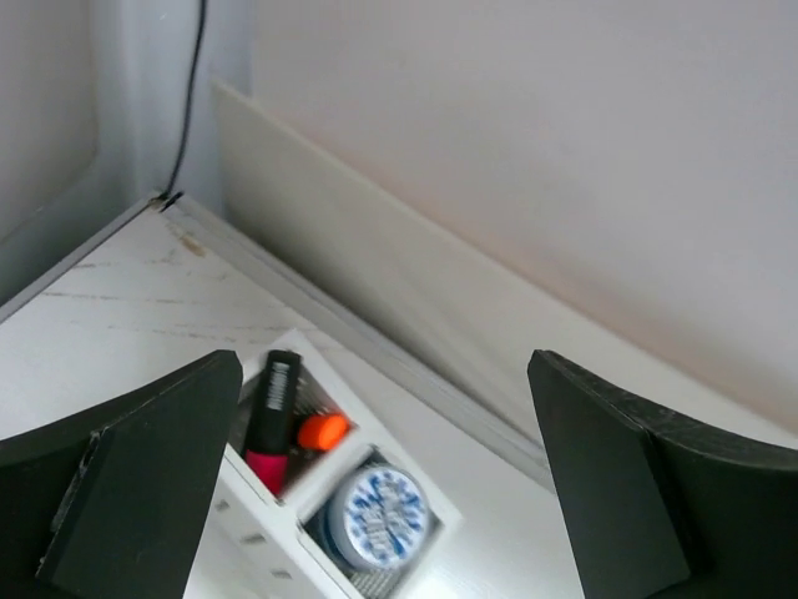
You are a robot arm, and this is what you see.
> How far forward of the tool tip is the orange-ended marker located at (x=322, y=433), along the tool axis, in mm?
65
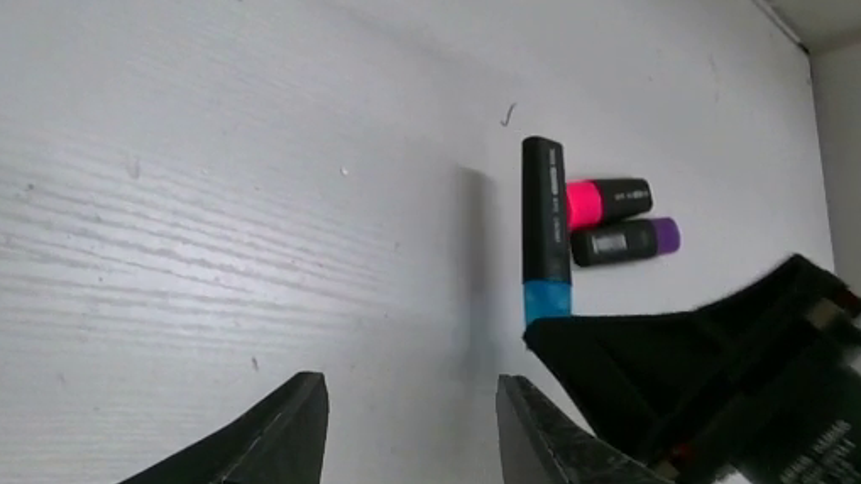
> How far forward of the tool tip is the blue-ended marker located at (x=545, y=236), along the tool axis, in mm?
151
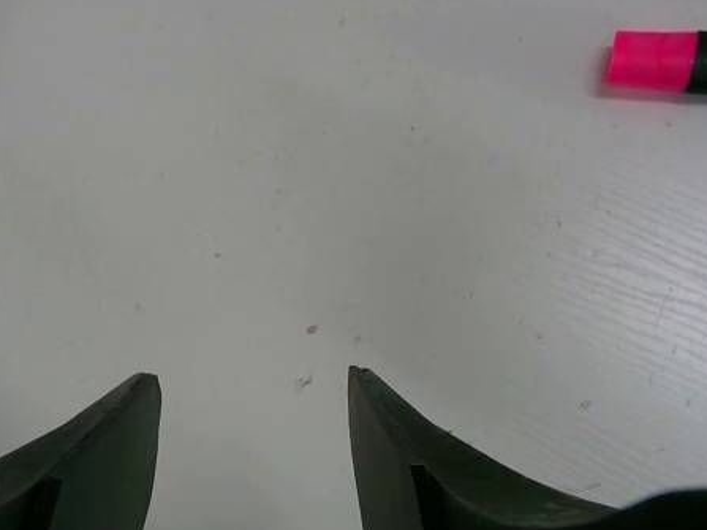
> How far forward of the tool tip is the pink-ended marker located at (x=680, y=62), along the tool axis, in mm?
166
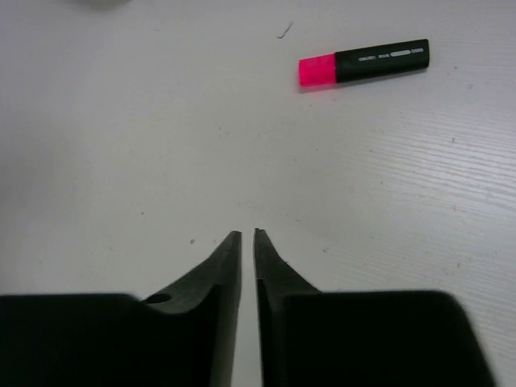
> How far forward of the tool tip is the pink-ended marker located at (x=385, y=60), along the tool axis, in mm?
164
